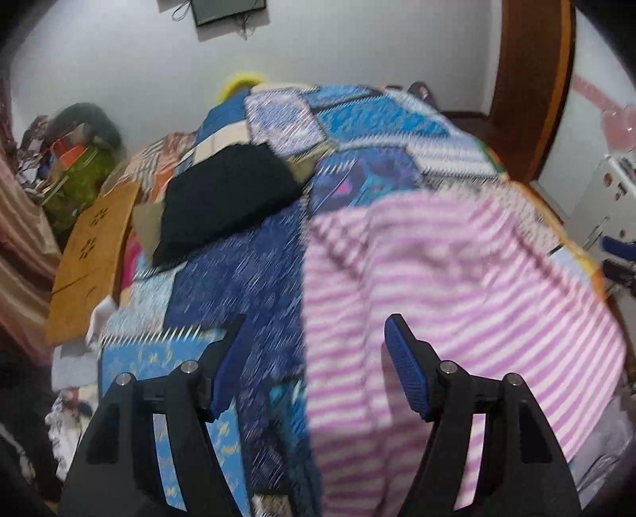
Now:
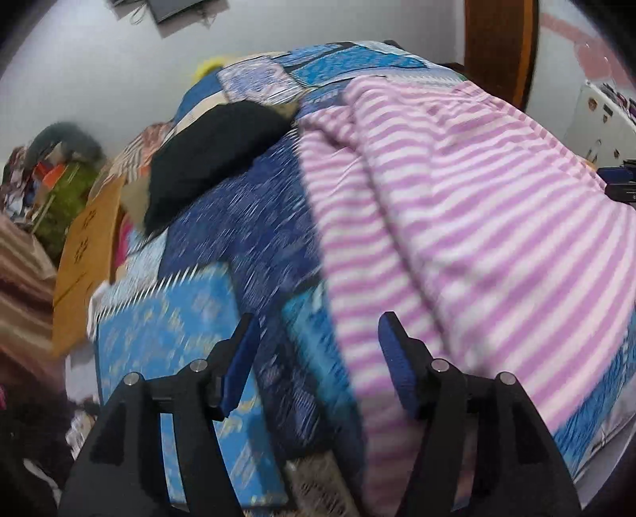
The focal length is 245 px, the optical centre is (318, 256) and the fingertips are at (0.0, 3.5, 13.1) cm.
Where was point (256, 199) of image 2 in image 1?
[259, 270]
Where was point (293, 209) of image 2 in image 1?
[289, 304]
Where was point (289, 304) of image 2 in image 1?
[275, 389]
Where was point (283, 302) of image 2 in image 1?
[271, 386]
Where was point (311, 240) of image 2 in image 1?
[299, 344]
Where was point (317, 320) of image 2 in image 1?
[293, 408]
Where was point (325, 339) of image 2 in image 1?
[296, 423]
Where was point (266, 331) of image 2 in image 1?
[253, 401]
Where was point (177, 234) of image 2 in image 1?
[184, 284]
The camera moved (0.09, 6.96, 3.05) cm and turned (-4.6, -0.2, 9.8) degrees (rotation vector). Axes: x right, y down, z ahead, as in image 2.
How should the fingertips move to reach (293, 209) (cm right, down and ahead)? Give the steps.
Same point in image 1: (289, 304)
Lens distortion: small
Corrected for the turn = (289, 304) rotated by (4.6, 0.2, -9.8) degrees = (297, 288)
Shift in y = 288 − 209 = 79 px
Pixels from centre = 288 − 256 = 32 px
Depth = (focal length × move down − pixels from centre × move ahead) ÷ shift = (245 × 6.96 − 32 × 3.05) ÷ 79 = (1705.2 − 97.6) ÷ 79 = 1607.6 ÷ 79 = 20.3 cm
Right of the camera = (x − centre x) × depth ÷ focal length = (293 − 318) × 20.3 ÷ 245 = -2.1 cm
Down from the camera = (y − centre y) × depth ÷ focal length = (209 − 256) × 20.3 ÷ 245 = -3.9 cm
Offset = (right, down, depth) − fingertips = (-2.1, -3.9, 20.3) − (0.0, 3.5, 13.1) = (-2.1, -7.4, 7.2) cm
Would closing now pinch that exact spot? no
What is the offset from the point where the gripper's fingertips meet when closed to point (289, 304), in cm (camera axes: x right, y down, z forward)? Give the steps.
Same point in image 1: (275, 389)
Lens distortion: too large to triangulate
Depth by eye ≈ 16.3 cm
Right of the camera = (x − centre x) × depth ÷ focal length = (289 − 318) × 16.3 ÷ 245 = -1.9 cm
Down from the camera = (y − centre y) × depth ÷ focal length = (304 − 256) × 16.3 ÷ 245 = 3.2 cm
Offset = (right, down, depth) − fingertips = (-1.9, 3.2, 16.3) − (0.0, 3.5, 13.1) = (-1.9, -0.3, 3.2) cm
Would closing now pinch that exact spot? no
